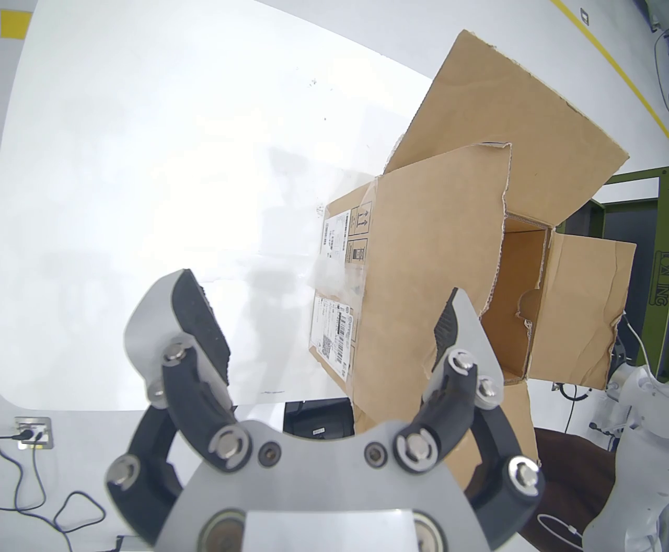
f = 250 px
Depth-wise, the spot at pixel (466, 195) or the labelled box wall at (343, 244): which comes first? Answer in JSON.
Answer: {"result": "spot at pixel (466, 195)"}
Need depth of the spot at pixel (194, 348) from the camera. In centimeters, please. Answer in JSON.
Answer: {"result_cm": 8.1}
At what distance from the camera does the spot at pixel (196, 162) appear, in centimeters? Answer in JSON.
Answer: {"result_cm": 32.9}
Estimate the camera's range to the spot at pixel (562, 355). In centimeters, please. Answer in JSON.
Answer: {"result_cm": 34.1}
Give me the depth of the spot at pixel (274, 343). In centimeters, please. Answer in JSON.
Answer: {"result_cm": 39.1}
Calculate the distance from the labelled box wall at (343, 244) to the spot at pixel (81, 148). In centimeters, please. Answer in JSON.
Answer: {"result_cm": 34.3}
